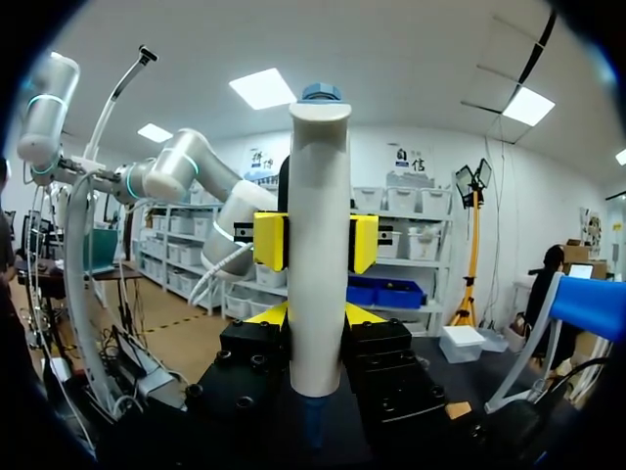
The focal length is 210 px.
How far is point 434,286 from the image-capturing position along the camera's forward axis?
1.963m

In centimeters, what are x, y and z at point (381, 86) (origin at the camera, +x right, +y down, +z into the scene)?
(66.2, -144.7, 167.5)

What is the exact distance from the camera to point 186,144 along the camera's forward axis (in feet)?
1.339

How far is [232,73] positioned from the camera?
157.1 cm

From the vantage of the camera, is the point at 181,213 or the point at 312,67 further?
the point at 181,213

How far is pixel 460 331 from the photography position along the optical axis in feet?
1.437

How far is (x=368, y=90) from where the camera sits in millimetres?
1776

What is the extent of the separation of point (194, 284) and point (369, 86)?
3.224 meters

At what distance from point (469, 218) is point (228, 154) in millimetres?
3518

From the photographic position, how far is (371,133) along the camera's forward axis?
7.798ft

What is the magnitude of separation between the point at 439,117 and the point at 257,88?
2131mm

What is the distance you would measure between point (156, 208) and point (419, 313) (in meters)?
4.323

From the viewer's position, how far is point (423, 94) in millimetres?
1621

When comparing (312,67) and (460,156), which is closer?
(312,67)

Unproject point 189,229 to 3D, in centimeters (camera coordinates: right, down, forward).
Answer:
(-190.2, 1.8, 265.7)

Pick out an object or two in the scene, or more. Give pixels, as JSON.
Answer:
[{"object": "pipette", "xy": [320, 196]}]

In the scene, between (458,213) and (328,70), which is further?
(458,213)

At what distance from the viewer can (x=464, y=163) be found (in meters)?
2.009
